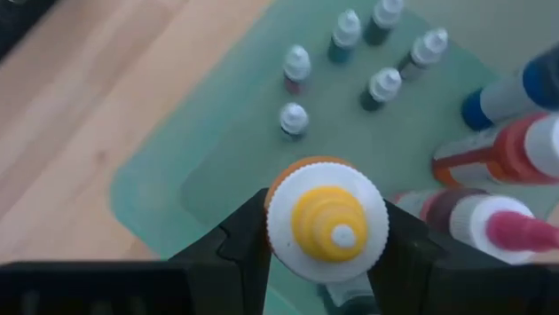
The spot at (41, 92) lies at roughly 9.1 in from the camera.
Going straight from the spot at (324, 198) to the spot at (41, 92) covers 10.6 in.
Measured from the camera, the farther of the spot at (324, 198) and the spot at (69, 27) is the spot at (69, 27).
The range offset of the spot at (185, 16) beyond the spot at (472, 147) is 2.7 in.
Between the spot at (303, 55) and the spot at (90, 74), the one closer to the camera is the spot at (303, 55).
As the crow flies, the spot at (185, 16) to the spot at (69, 27) is 3.9 in.
